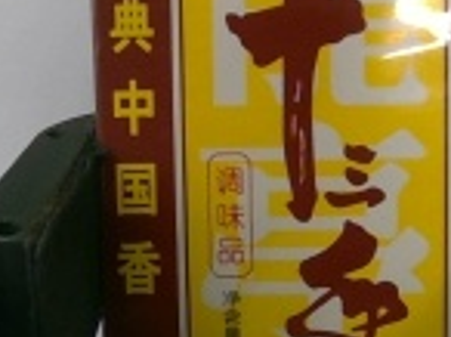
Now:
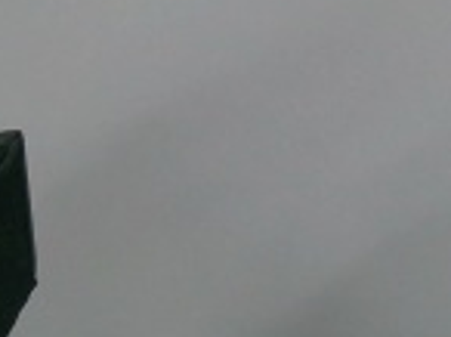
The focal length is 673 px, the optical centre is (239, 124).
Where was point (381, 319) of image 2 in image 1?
out of view
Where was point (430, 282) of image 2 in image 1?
out of view
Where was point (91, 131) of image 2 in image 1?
out of view
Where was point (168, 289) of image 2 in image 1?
out of view
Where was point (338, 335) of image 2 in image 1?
out of view
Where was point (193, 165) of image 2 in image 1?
out of view
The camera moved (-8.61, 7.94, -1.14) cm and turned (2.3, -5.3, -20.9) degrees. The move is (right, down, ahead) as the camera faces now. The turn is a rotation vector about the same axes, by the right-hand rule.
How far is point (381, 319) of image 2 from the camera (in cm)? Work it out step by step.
In image 1: out of view, so can't triangulate
Depth by eye ~ 14.9 cm
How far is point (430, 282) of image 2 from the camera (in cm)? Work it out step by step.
In image 1: out of view, so can't triangulate
Depth by eye ~ 15.2 cm
